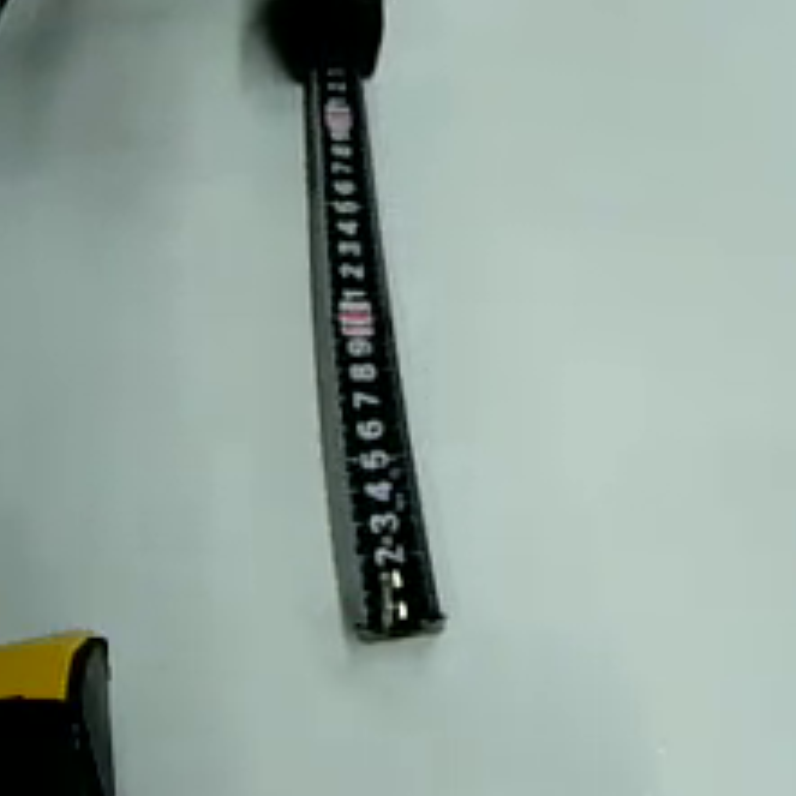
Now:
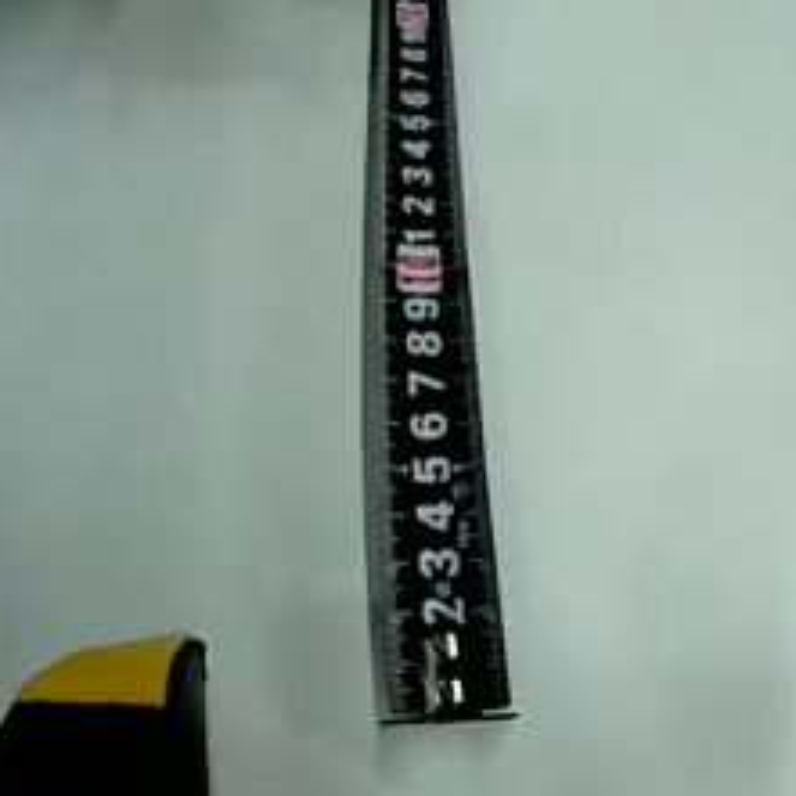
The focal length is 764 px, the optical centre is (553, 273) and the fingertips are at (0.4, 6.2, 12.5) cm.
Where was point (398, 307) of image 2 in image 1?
[343, 348]
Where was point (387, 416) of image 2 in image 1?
[342, 438]
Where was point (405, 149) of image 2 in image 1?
[339, 228]
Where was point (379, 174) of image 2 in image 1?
[321, 247]
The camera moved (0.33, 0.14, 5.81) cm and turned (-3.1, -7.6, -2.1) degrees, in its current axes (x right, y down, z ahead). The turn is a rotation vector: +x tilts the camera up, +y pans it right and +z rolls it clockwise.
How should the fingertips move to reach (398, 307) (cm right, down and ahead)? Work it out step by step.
Same point in image 1: (343, 348)
Lens distortion: too large to triangulate
Depth by eye ≈ 17.4 cm
Right of the camera = (x − centre x) × depth ÷ focal length = (398 − 553) × 17.4 ÷ 764 = -3.5 cm
Down from the camera = (y − centre y) × depth ÷ focal length = (307 − 273) × 17.4 ÷ 764 = 0.8 cm
Offset = (right, down, depth) − fingertips = (-3.5, 0.8, 17.4) − (0.4, 6.2, 12.5) = (-3.9, -5.4, 4.9) cm
Between the fingers? no
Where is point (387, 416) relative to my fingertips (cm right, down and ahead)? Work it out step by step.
Same point in image 1: (342, 438)
Lens distortion: too large to triangulate
Depth by eye ≈ 15.9 cm
Right of the camera ≈ -3.6 cm
Down from the camera ≈ 3.1 cm
Offset = (right, down, depth) − fingertips = (-3.6, 3.1, 15.9) − (0.4, 6.2, 12.5) = (-4.0, -3.1, 3.4) cm
Between the fingers? no
